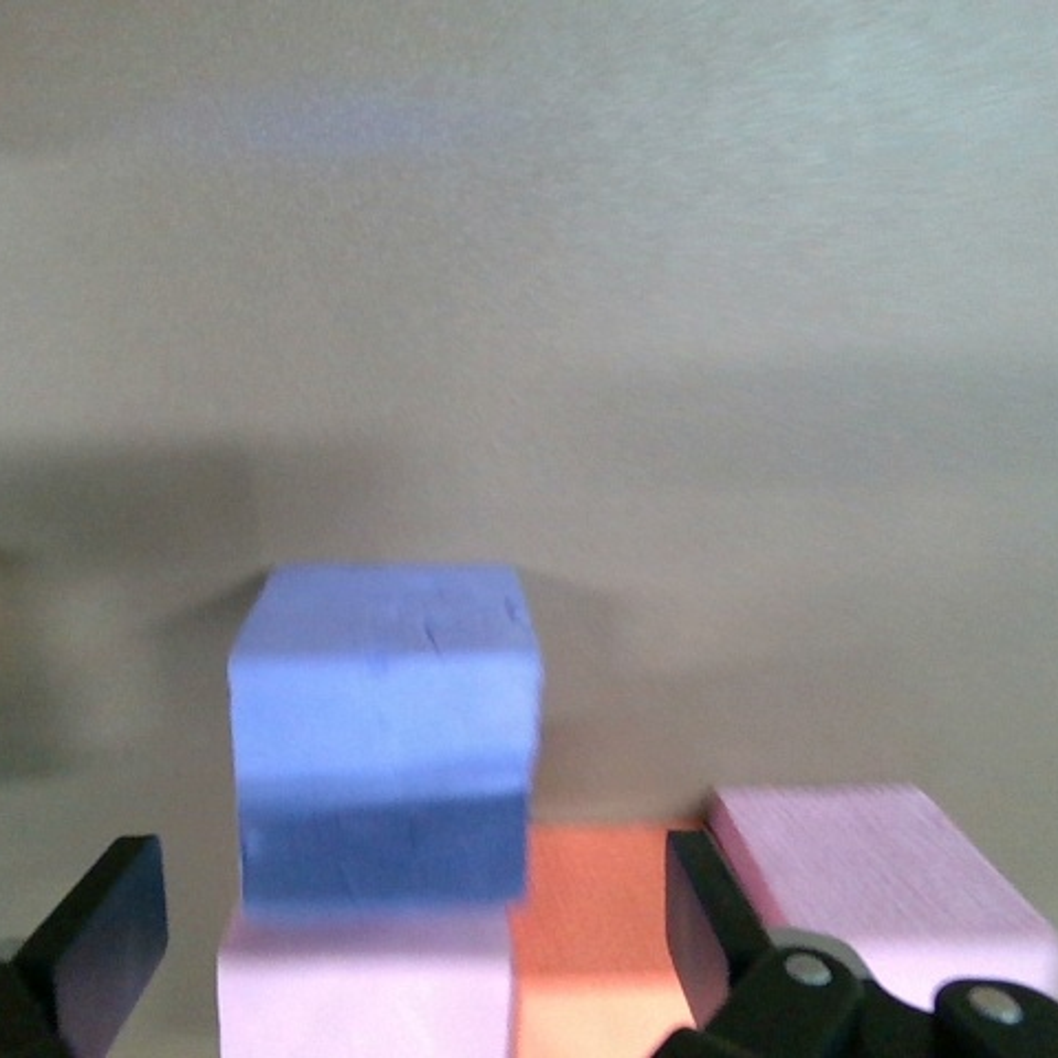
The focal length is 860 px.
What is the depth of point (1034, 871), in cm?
25.6
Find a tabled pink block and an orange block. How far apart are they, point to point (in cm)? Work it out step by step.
Tabled pink block: at (413, 986), depth: about 17.9 cm
Orange block: at (598, 990), depth: about 18.6 cm
Gap across the image: about 4.0 cm
Depth gap = 18.6 - 17.9 = 0.7 cm
Straight-line distance = sqrt(gap across the image^2 + depth gap^2) = sqrt(4.0^2 + 0.7^2) = 4.1 cm
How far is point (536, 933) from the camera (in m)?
0.198
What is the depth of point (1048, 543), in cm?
22.6
